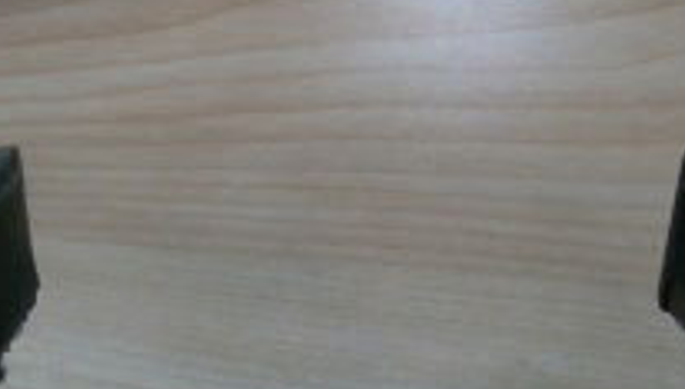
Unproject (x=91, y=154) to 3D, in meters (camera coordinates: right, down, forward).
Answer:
(-0.054, -0.009, 0.152)

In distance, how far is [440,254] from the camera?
0.14m

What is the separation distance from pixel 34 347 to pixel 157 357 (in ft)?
0.07

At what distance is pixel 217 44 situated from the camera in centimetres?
17.2

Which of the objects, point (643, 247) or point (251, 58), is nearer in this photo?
point (643, 247)

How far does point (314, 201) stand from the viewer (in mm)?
145

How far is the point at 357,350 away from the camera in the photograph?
0.13 m

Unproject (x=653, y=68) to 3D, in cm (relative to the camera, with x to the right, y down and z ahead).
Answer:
(7.0, -2.9, 16.8)

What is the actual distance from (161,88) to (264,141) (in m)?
0.03

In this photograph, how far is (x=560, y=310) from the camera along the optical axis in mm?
131

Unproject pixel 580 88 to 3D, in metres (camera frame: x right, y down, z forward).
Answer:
(0.053, -0.024, 0.164)

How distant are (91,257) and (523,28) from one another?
0.369 ft

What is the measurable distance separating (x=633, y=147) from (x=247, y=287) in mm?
84

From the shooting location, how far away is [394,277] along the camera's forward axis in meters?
0.14

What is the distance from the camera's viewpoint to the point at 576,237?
140 mm

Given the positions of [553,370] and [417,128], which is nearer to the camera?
[553,370]

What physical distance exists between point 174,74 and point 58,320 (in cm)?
6.4

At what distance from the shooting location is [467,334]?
12.9 centimetres

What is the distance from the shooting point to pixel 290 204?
0.474 feet

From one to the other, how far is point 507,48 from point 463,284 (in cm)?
6.5
